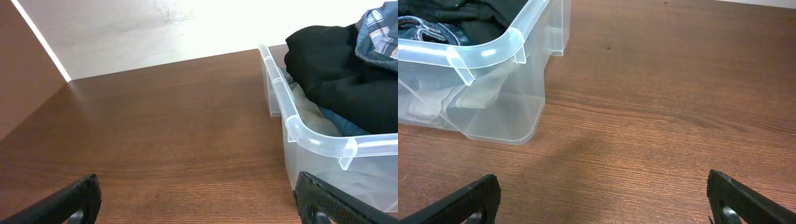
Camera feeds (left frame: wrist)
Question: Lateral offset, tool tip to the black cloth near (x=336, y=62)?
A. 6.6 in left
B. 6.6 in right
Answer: B. 6.6 in right

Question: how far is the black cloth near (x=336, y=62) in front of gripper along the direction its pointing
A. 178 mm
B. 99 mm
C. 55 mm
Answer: A. 178 mm

